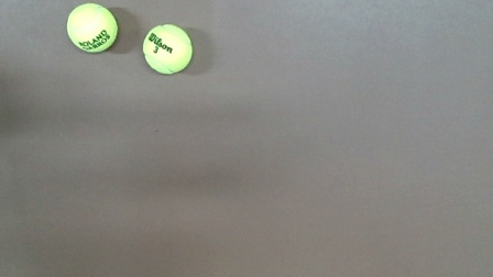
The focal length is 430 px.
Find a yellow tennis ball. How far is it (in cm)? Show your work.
Pixel: (92, 28)
Edges: (67, 28), (117, 28)
Size in the image = 117 − 67 = 50 px
Actual size ≈ 6.7 cm
Depth = focal length × actual size ÷ size in the image = 430 × 6.7 ÷ 50 = 57.6 cm
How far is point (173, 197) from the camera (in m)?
0.700
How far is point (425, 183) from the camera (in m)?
0.658
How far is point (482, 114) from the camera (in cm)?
62.5
